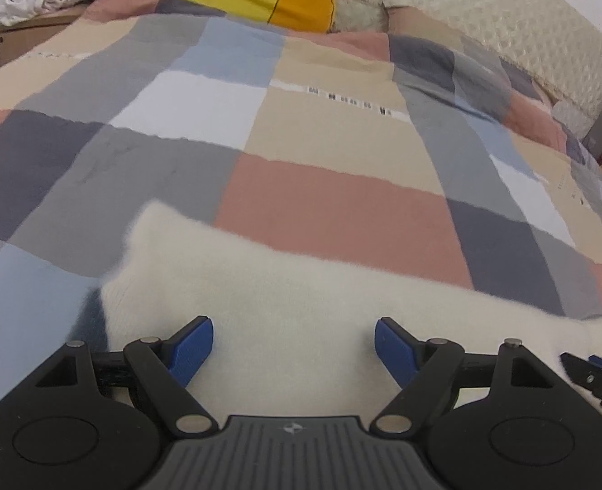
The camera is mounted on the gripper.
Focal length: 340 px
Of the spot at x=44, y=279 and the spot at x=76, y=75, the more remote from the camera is the spot at x=76, y=75.
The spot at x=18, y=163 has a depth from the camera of 256 millimeters.
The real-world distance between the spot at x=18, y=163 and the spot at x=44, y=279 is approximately 166 millimeters.
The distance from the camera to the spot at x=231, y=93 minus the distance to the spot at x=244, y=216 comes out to 150 millimeters.
